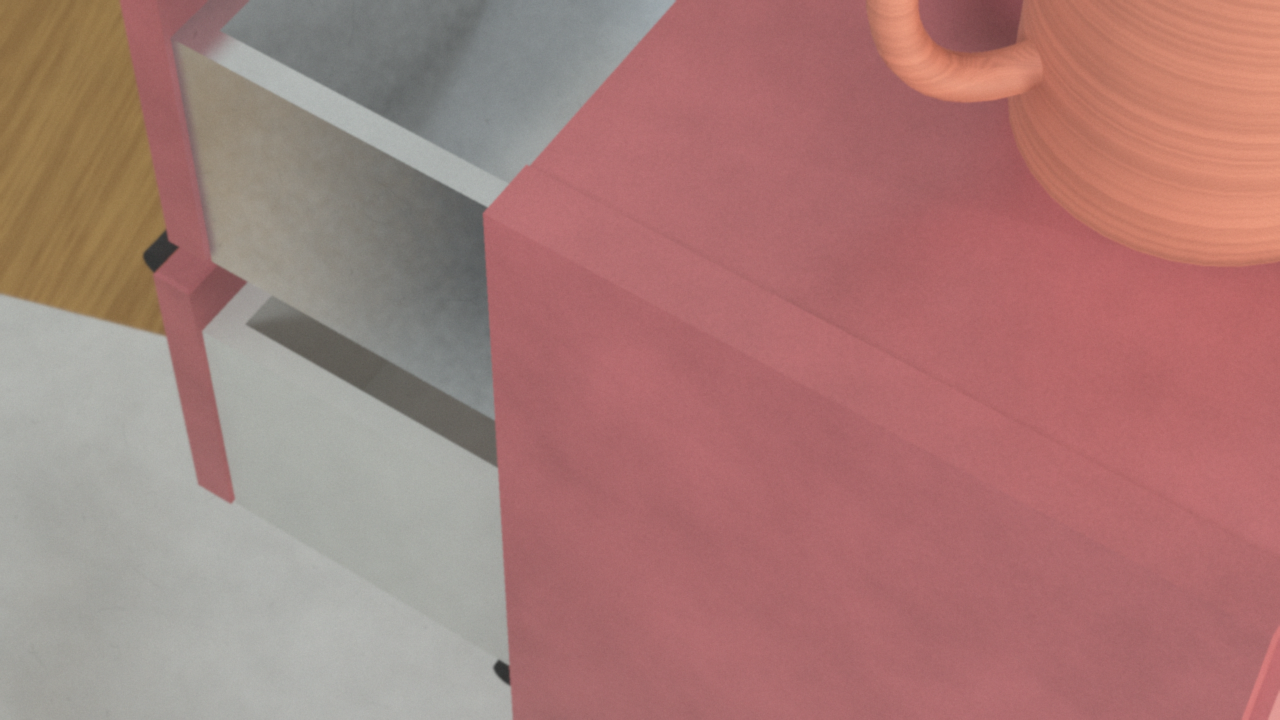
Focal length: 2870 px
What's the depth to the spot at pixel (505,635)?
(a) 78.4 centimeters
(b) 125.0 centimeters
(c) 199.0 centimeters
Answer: a
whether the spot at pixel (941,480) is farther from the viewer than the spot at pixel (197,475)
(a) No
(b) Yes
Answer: a
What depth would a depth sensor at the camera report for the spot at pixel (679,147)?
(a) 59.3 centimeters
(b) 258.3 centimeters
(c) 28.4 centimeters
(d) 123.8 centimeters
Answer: a
